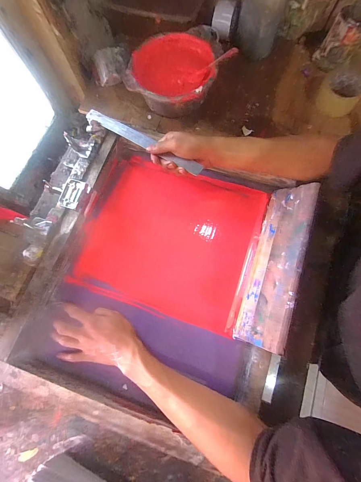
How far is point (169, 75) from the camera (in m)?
0.501
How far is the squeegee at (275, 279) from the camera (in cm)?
41.4
